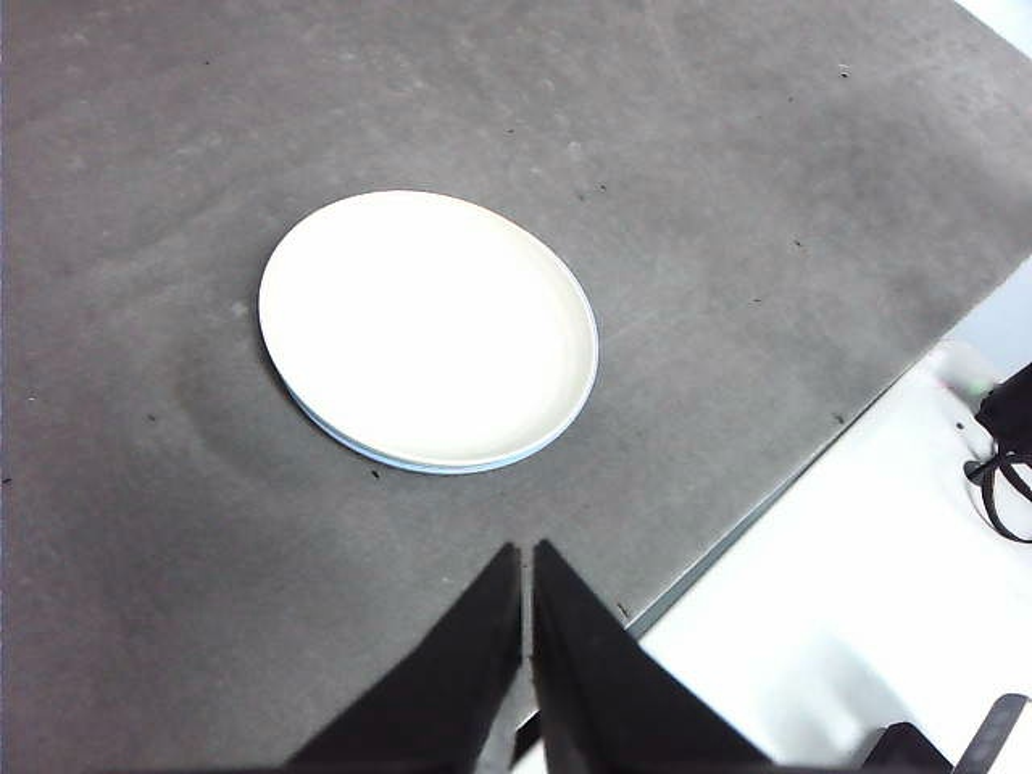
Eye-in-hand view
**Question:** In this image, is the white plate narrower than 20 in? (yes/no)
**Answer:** Yes.

